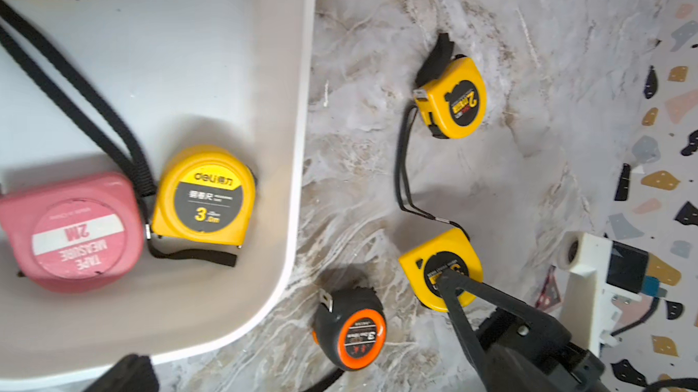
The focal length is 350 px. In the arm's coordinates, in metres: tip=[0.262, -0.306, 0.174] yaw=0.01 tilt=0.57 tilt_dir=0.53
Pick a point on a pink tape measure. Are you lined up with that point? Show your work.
Pink tape measure: pixel (73, 233)
Spot straight below the gripper: (215, 223)
Offset right in the picture ≈ -0.071 m
Offset up in the picture ≈ 0.005 m (measured in the arm's xy plane; from this camera angle, the point appears below the landing spot)
Picture right, in the arm's axes = (cos(yaw), sin(yaw)) = (cos(0.01), sin(0.01)) = (1.000, 0.010)
Picture up, in the arm's axes = (-sin(yaw), cos(yaw)) = (-0.010, 1.000)
Move = offset right × picture right + offset up × picture up = -0.071 × (1.000, 0.010) + 0.005 × (-0.010, 1.000) = (-0.071, 0.004) m
Goal = tip + move = (0.262, -0.306) + (-0.071, 0.004) = (0.191, -0.302) m
Distance to move = √((-0.071)² + 0.004²) = 0.071 m
Lined up (within 0.02 m)? 0.071 ≥ 0.02, so no
